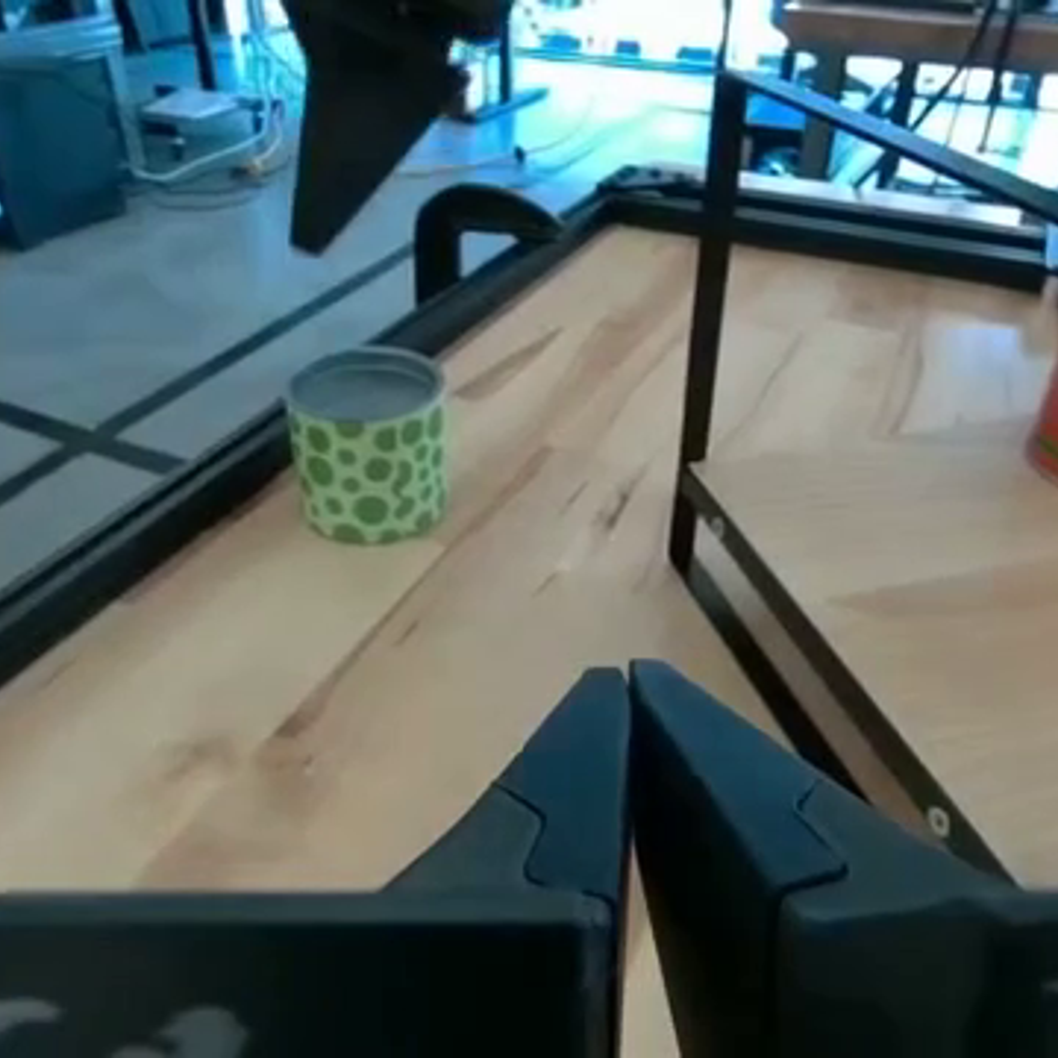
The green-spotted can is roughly 58mm across.
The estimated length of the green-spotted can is 83mm.
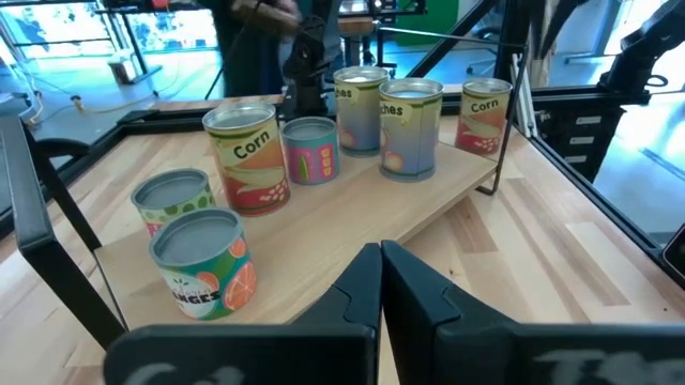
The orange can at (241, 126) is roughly 61mm across.
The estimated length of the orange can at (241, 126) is 112mm.
